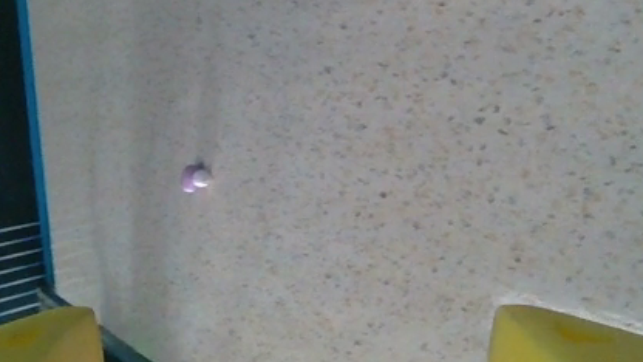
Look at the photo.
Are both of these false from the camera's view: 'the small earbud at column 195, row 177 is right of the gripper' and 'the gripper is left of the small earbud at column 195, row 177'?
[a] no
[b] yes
b

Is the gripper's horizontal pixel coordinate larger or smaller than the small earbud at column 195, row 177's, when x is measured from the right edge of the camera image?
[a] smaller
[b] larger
a

